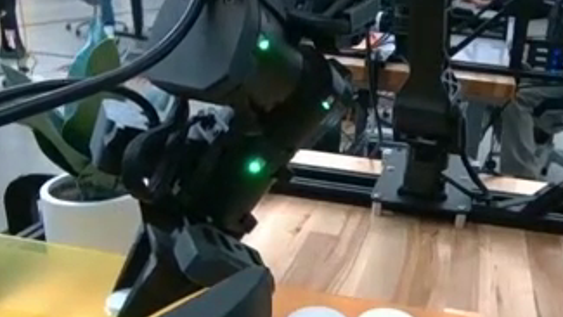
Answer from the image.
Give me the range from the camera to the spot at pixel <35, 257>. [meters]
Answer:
approximately 0.507 m
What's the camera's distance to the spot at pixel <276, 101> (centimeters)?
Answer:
approximately 30.9 cm
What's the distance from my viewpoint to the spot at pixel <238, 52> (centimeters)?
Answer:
approximately 28.3 cm
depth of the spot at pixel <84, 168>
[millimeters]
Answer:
approximately 564 mm
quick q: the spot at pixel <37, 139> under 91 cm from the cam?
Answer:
yep
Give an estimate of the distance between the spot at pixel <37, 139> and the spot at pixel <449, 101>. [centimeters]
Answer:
approximately 42.5 cm
